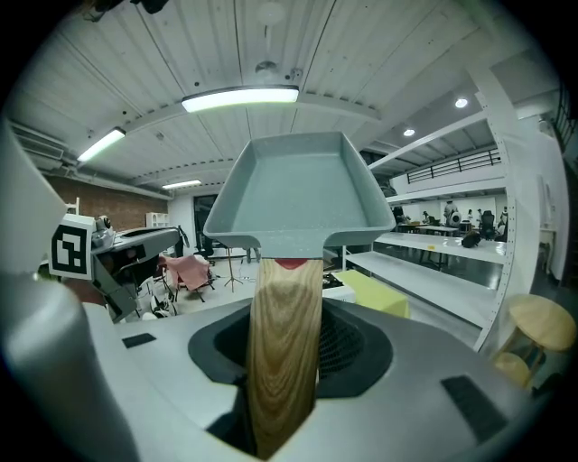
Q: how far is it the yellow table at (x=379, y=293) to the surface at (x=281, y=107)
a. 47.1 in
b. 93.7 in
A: b. 93.7 in
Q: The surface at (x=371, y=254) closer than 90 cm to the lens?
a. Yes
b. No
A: b. No
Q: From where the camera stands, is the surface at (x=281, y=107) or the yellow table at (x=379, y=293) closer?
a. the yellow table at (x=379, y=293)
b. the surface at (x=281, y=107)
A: a. the yellow table at (x=379, y=293)
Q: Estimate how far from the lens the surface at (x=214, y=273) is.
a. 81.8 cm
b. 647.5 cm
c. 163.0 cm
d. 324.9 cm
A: d. 324.9 cm
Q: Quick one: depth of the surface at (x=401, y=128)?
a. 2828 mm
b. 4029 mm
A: b. 4029 mm
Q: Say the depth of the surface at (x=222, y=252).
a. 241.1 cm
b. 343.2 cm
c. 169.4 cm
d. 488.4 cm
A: d. 488.4 cm
